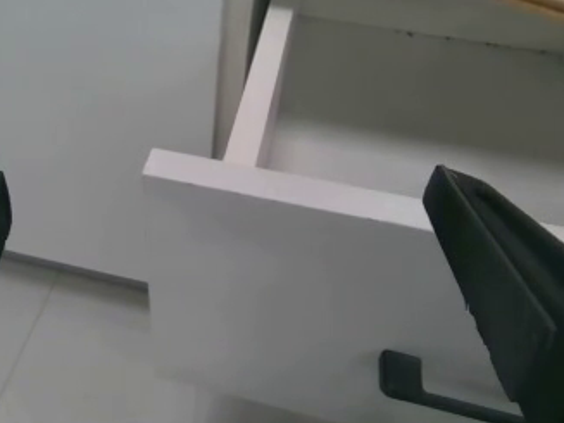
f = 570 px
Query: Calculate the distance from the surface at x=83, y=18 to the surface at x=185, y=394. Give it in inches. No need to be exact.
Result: About 18 in, straight-line.
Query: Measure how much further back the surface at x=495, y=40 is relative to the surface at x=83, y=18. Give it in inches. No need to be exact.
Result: Depth difference is 9 in.
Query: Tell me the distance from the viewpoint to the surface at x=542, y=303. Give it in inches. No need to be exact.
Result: About 4 in.
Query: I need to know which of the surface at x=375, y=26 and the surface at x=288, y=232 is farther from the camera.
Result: The surface at x=375, y=26 lies farther out.
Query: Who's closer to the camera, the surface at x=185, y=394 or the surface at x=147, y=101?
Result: The surface at x=147, y=101, by the look of it.
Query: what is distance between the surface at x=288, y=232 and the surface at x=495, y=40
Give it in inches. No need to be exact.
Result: The distance is about 19 in.
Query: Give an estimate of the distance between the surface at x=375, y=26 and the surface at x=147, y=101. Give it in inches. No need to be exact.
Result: About 12 in apart.
